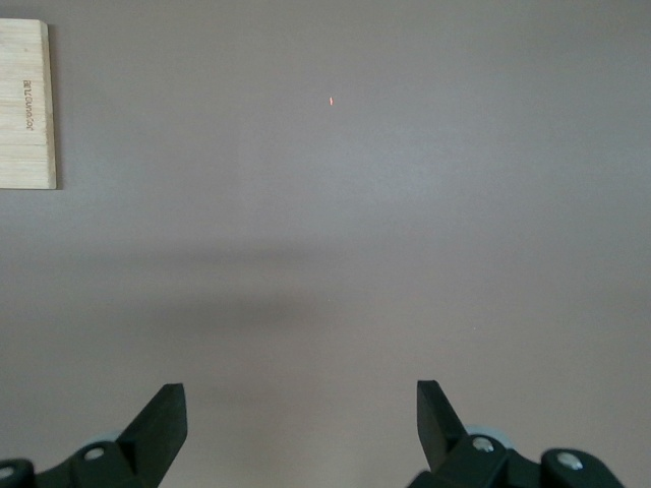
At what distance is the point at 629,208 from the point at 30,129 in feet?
2.91

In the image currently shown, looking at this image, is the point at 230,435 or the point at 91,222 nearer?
the point at 91,222

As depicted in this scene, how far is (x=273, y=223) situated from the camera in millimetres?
591

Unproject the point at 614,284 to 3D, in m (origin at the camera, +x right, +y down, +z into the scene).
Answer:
(0.441, 0.059, 0.599)

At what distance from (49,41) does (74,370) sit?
49.6 centimetres

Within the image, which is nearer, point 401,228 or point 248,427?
point 401,228

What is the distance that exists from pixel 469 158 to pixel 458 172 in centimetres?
2.6

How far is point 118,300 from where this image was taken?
607 millimetres

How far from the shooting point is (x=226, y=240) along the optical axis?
23.42 inches

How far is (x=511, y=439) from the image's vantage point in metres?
0.63

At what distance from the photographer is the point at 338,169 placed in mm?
581

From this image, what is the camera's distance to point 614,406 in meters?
0.62

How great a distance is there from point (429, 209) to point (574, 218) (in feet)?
0.72

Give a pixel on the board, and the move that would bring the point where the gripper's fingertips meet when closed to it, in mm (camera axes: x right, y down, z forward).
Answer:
[25,102], offset (-420, -264, 392)

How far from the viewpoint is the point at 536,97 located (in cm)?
56.7

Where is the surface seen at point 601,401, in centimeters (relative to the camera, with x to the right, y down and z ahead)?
(43.6, 24.8, 62.1)

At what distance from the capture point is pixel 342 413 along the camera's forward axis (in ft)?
2.06

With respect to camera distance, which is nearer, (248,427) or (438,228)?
(438,228)
